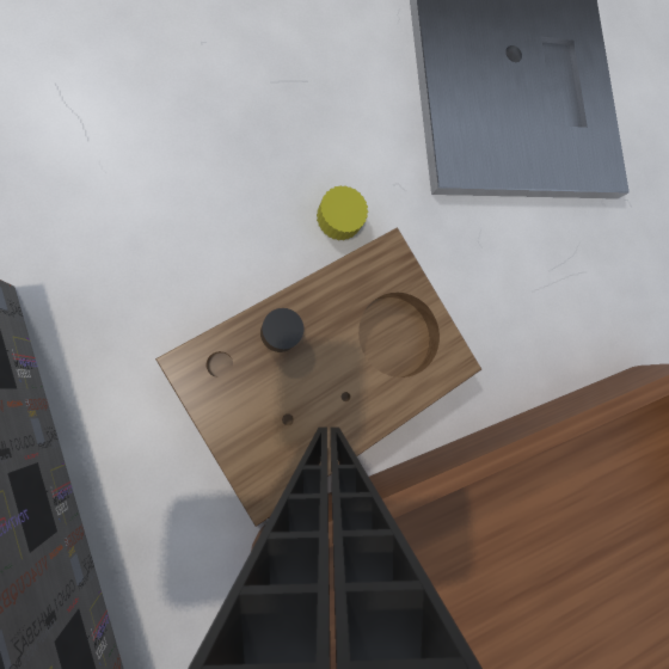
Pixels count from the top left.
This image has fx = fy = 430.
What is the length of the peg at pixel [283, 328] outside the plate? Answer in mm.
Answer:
Approx. 14 mm
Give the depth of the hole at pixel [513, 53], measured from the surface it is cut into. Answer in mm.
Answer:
Approx. 7 mm
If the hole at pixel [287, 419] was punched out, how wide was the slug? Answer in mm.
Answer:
Approx. 5 mm
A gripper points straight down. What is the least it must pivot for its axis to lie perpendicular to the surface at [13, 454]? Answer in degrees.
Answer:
Approx. 90 deg
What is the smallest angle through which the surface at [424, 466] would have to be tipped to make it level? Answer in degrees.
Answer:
Approx. 90 deg
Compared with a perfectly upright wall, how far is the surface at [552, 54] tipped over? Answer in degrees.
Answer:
Approx. 90 deg
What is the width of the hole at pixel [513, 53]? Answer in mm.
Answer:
Approx. 10 mm
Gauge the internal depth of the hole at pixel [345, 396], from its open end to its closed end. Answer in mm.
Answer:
Approx. 4 mm
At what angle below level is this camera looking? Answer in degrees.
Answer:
Approx. 75 deg
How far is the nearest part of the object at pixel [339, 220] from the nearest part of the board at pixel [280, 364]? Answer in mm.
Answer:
Approx. 8 mm
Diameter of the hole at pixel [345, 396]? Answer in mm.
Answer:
Approx. 4 mm
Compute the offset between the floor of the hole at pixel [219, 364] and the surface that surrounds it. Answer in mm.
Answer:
Approx. 6 mm
